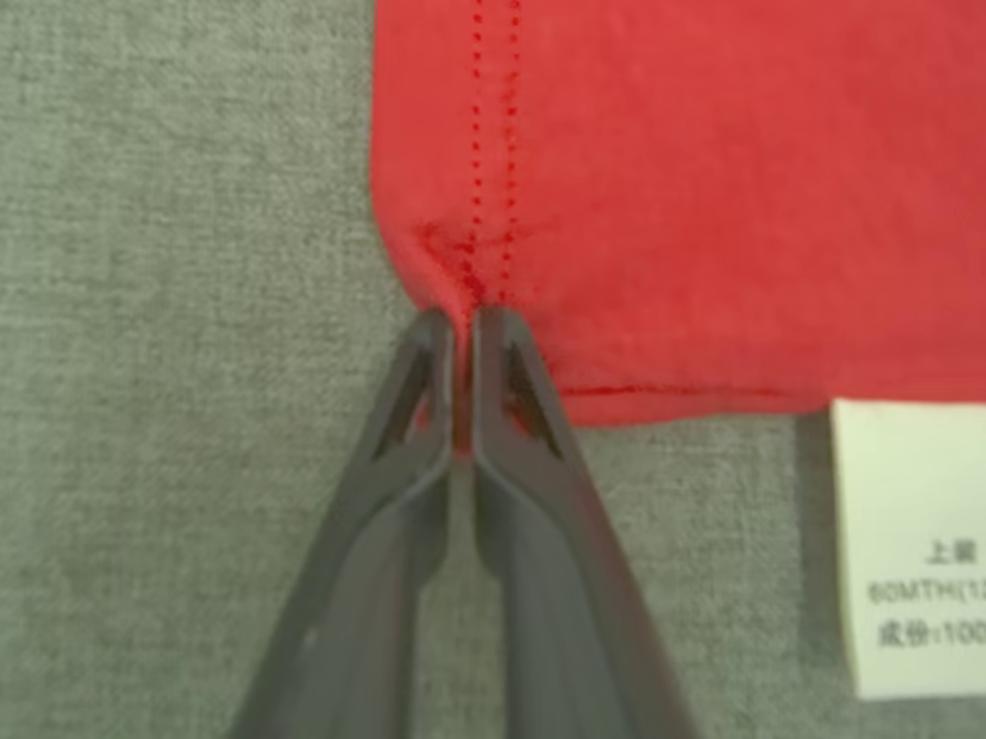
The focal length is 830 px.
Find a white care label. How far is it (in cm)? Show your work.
Location: (956, 472)
Edge pixels: (951, 406), (962, 696)
Size in pixels = √((962 - 951)² + (696 - 406)²) = 290 px
Actual size ≈ 3.1 cm
Depth = focal length × actual size / size in pixels = 830 × 3.1 / 290 = 8.9 cm
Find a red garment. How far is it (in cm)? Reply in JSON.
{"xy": [956, 70], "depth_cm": 10.9}
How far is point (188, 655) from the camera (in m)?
0.088
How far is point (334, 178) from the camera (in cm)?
9.7
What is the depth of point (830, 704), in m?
0.093
